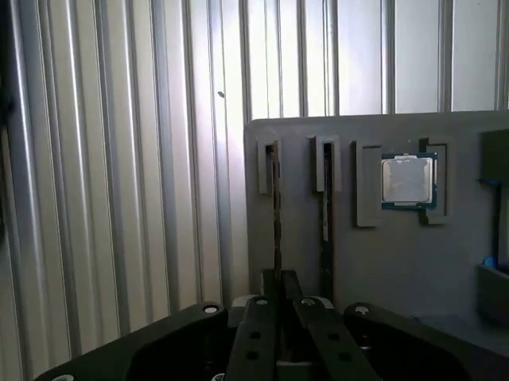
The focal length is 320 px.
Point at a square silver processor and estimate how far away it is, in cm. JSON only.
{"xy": [407, 174], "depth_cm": 20.6}
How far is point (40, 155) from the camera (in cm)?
22.5
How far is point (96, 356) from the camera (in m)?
0.083
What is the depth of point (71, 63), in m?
0.219
